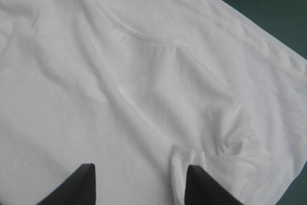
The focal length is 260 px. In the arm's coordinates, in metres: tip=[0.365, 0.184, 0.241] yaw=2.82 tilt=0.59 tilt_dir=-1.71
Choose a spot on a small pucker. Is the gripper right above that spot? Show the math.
Small pucker: pixel (223, 143)
Going straight down, the gripper lands at: (154, 177)
Error right in the image ~ 0.069 m
Error up in the image ~ 0.034 m
Image right, in the arm's axes = (cos(yaw), sin(yaw)) = (cos(2.82), sin(2.82)) = (-0.949, 0.316)
Image up, in the arm's axes = (-sin(yaw), cos(yaw)) = (-0.316, -0.949)
Move = error right * image right + error up * image up = 0.069 * (-0.949, 0.316) + 0.034 * (-0.316, -0.949) = (-0.076, -0.010) m
New position = tip + move = (0.365, 0.184) + (-0.076, -0.010) = (0.289, 0.174) m
Distance to move = sqrt((-0.076)**2 + (-0.010)**2) = 0.077 m
Lined up (within 0.02 m)? 0.077 >= 0.02, so no
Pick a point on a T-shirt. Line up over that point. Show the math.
T-shirt: pixel (102, 79)
Going straight down, the gripper lands at: (154, 177)
Error right in the image ~ -0.063 m
Error up in the image ~ 0.110 m
Image right, in the arm's axes = (cos(yaw), sin(yaw)) = (cos(2.82), sin(2.82)) = (-0.949, 0.316)
Image up, in the arm's axes = (-sin(yaw), cos(yaw)) = (-0.316, -0.949)
Move = error right * image right + error up * image up = -0.063 * (-0.949, 0.316) + 0.110 * (-0.316, -0.949) = (0.025, -0.124) m
New position = tip + move = (0.365, 0.184) + (0.025, -0.124) = (0.390, 0.060) m
Distance to move = sqrt(0.025**2 + (-0.124)**2) = 0.126 m
Lined up before moving (within 0.02 m)? 0.126 >= 0.02, so no
